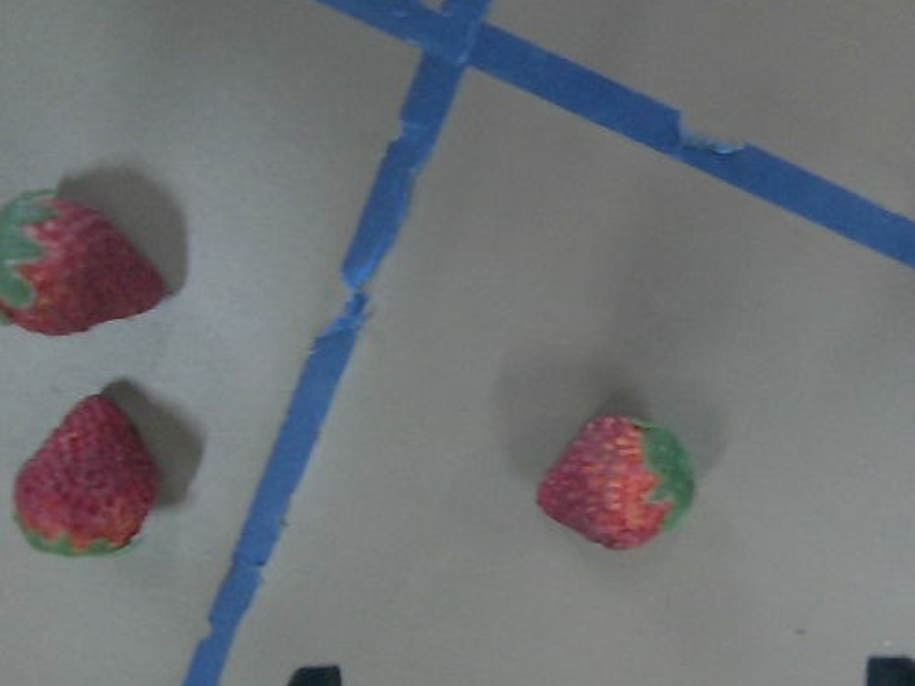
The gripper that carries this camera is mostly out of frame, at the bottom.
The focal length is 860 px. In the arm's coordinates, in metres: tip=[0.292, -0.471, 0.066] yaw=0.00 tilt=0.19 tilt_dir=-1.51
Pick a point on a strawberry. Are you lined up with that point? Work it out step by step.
Strawberry: at (618, 485)
Where the gripper would land: (578, 510)
Gap right in the picture ≈ 0.008 m
Gap up in the picture ≈ 0.020 m
Picture right, in the arm's axes = (cos(yaw), sin(yaw)) = (cos(0.00), sin(0.00)) = (1.000, 0.000)
Picture up, in the arm's axes = (-sin(yaw), cos(yaw)) = (0.000, 1.000)
Move = gap right · picture right + gap up · picture up = 0.008 · (1.000, 0.000) + 0.020 · (0.000, 1.000) = (0.008, 0.020) m
Goal = tip + move = (0.292, -0.471) + (0.008, 0.020) = (0.300, -0.451) m
Distance to move = √(0.008² + 0.020²) = 0.022 m
Lined up (within 0.02 m)? 0.022 ≥ 0.02, so no
